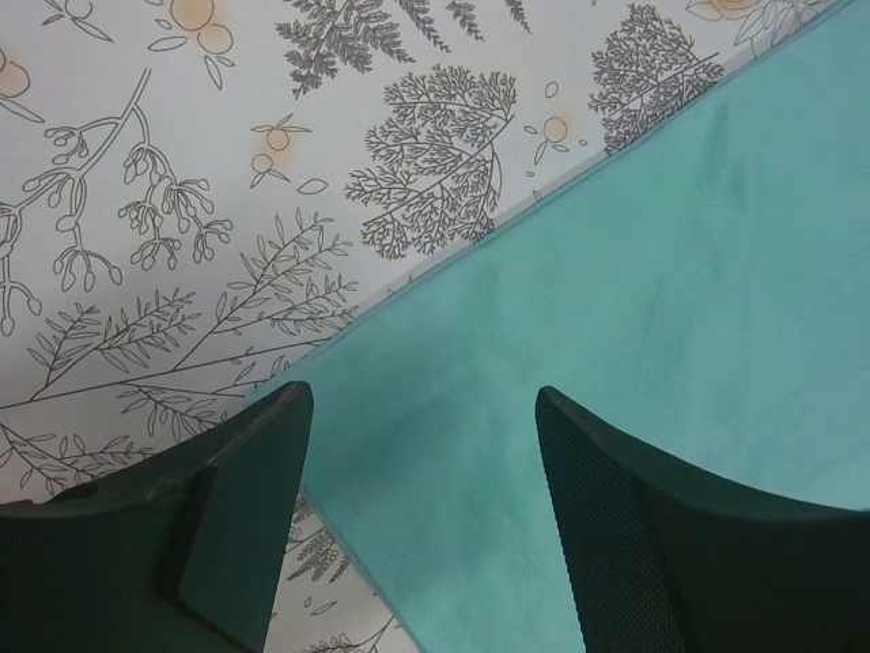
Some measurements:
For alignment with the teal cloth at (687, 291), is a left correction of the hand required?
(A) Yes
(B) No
B
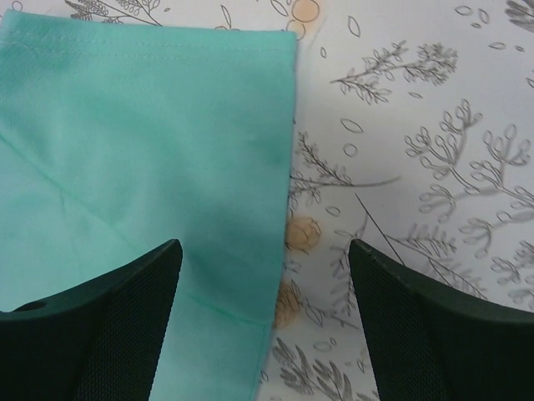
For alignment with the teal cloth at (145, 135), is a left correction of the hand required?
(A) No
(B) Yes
B
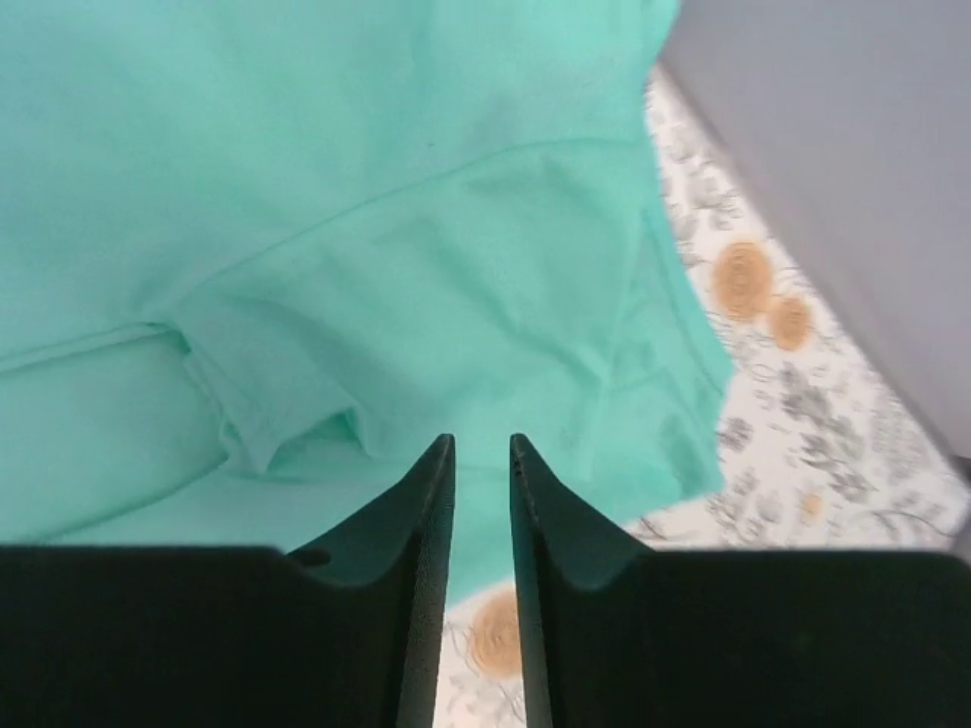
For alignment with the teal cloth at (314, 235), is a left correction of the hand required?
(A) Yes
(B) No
A
